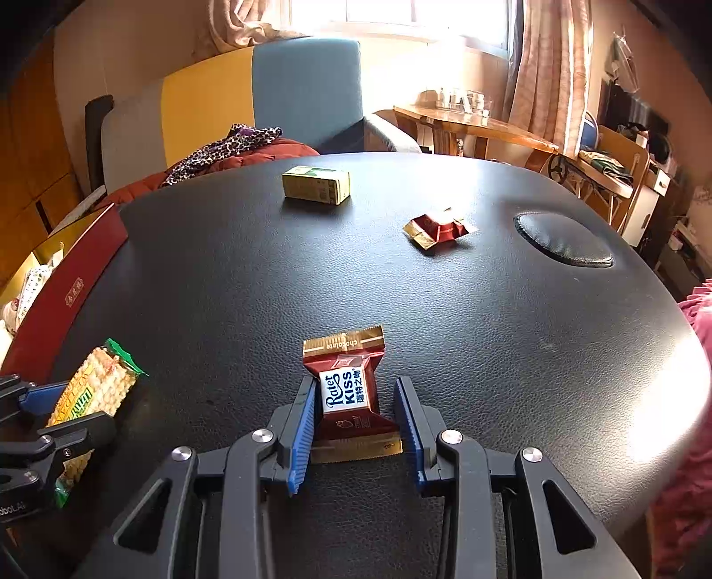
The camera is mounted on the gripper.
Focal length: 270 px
Which of the point at (354, 462) and the point at (242, 141) is at the front, depth-wise?
A) the point at (242, 141)
B) the point at (354, 462)
B
Distance of the point at (315, 407) from the lens?
A) 3.0 cm
B) 10.8 cm
C) 5.7 cm
B
Estimate depth: the point at (447, 262).
A) 9.7 cm
B) 20.7 cm
B
what is distance of the point at (525, 263) to the camera
A) 142.4 cm
B) 21.0 cm
C) 75.2 cm
D) 39.7 cm
B
distance from camera to the point at (133, 211)?
A) 4.4 cm
B) 33.4 cm
C) 17.0 cm
D) 8.7 cm
B
How far is the point at (242, 141) from the point at (525, 263)?
A) 119.8 cm
B) 67.2 cm
B
In this image, is the point at (161, 441) over 7 cm away from the camera?
A) Yes
B) No
A
